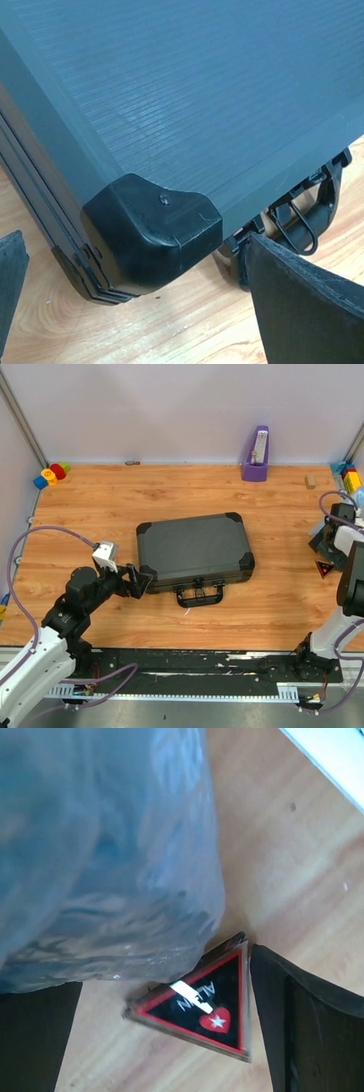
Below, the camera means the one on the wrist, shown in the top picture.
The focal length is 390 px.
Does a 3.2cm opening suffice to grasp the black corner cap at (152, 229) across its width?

No

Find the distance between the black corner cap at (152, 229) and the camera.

Somewhere near 16.2cm.

